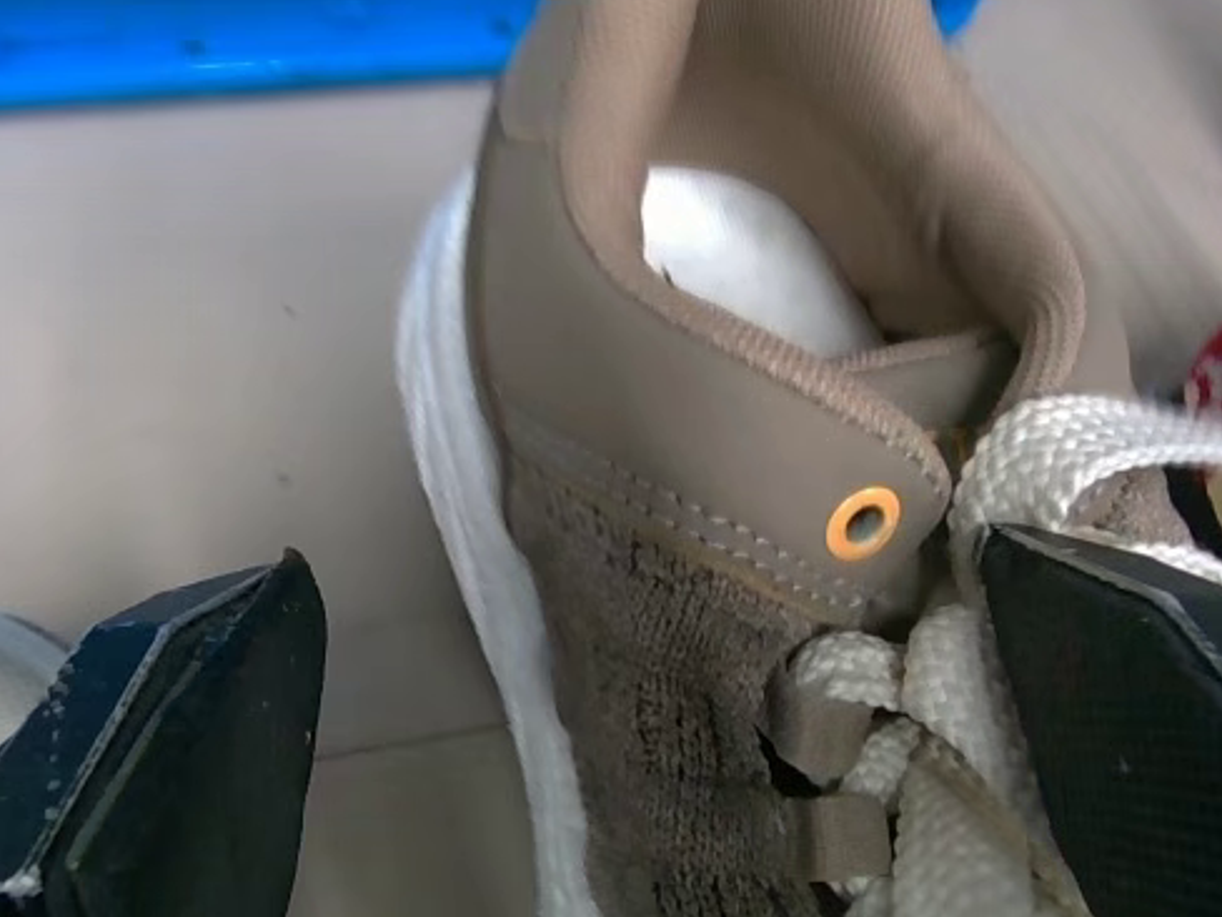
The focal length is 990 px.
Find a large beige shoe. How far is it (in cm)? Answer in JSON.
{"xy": [692, 502], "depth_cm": 9.1}
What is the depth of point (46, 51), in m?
0.225
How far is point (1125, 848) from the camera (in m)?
0.074
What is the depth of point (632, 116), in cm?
10.5
